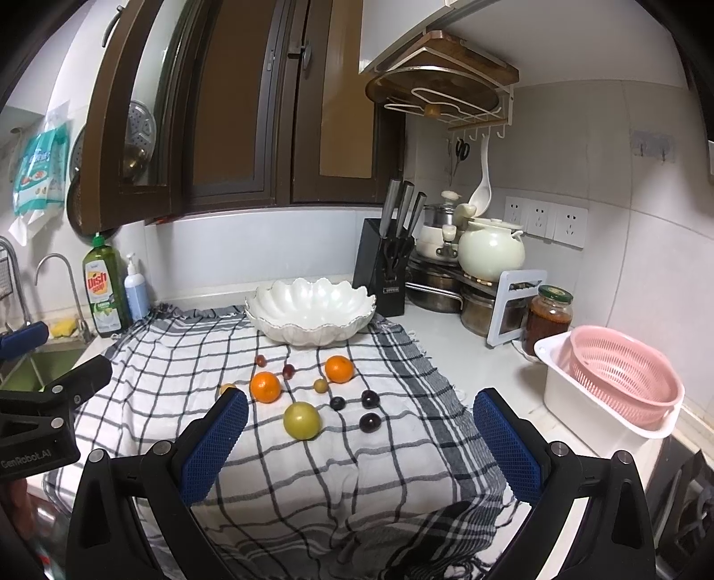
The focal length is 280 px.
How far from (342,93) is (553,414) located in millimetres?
943

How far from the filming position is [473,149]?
22.78 inches

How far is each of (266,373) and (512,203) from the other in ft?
2.27

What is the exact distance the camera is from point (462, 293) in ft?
2.02

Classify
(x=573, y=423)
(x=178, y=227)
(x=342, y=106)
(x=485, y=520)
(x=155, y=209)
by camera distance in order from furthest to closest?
(x=342, y=106) → (x=178, y=227) → (x=155, y=209) → (x=573, y=423) → (x=485, y=520)

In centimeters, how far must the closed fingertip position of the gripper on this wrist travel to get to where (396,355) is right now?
38.6

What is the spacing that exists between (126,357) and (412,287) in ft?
2.23

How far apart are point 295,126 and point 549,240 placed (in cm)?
72.5

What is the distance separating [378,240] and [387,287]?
0.393ft

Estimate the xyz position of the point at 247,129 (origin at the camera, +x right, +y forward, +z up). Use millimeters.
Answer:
(-339, 647, 532)

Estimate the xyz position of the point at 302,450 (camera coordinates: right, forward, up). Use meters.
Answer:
(-0.070, 0.291, -0.170)

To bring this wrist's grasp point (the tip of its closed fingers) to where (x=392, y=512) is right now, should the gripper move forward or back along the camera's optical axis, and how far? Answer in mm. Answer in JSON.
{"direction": "forward", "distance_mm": 85}

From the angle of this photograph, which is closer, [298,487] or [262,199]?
[298,487]

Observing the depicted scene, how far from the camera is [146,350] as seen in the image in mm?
446

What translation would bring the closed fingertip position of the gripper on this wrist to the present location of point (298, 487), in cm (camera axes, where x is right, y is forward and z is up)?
(-6.7, 11.2, -15.4)

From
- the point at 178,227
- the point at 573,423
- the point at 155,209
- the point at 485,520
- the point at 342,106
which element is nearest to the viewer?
the point at 485,520

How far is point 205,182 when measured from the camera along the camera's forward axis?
662 mm

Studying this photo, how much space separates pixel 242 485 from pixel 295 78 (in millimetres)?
908

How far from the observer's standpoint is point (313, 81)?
584mm

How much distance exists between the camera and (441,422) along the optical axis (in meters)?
0.34

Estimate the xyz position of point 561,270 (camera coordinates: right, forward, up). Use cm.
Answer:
(46.4, 51.0, 8.6)

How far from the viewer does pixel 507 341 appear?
543 millimetres

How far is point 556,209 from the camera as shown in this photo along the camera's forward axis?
0.49m

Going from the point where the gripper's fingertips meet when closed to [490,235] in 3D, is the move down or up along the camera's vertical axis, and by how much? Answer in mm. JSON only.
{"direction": "up", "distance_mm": 180}

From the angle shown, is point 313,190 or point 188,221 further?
point 313,190

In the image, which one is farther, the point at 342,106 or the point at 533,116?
the point at 342,106

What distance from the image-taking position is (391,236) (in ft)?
1.90
